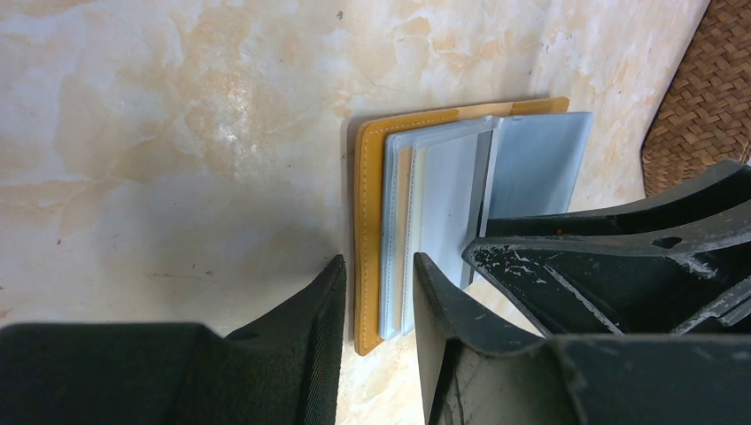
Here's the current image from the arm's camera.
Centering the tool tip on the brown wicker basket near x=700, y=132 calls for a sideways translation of 32.0 centimeters to the right.
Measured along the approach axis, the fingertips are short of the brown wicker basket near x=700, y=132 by 22.7 centimeters.
